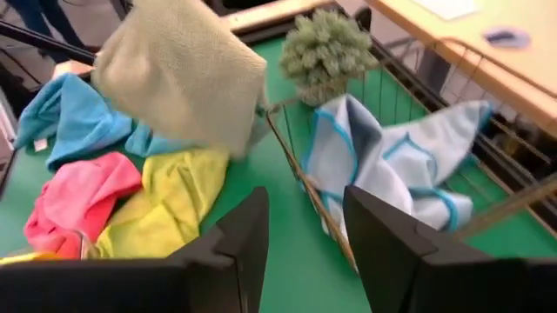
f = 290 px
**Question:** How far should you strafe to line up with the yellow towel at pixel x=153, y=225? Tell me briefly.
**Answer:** Just about 0.174 m left.

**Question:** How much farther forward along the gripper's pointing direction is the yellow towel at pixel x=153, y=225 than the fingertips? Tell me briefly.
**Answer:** Roughly 0.221 m.

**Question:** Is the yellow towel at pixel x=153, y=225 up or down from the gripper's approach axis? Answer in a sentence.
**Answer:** Move down.

